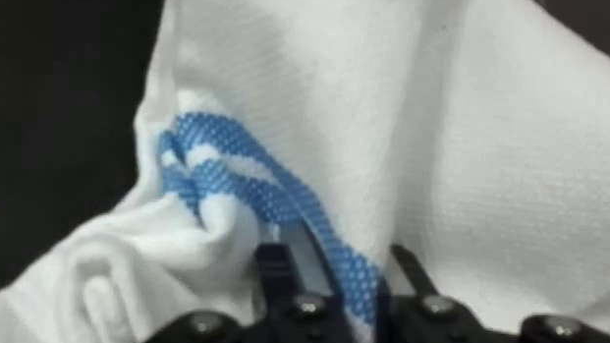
Input: Give me the depth of the pan at x=37, y=85. Roughly is fine.
Output: 152 millimeters
Input: Give me the depth of the towel at x=322, y=25. Roughly is fine.
Output: 166 millimeters
Input: Give me the depth of the spot at pixel x=247, y=54. Roughly is fine.
Output: 170 millimeters
Input: Give me the depth of the spot at pixel x=368, y=80. Roughly is fine.
Output: 163 millimeters
Input: Give me the depth of the spot at pixel x=495, y=141. Roughly is fine.
Output: 168 millimeters
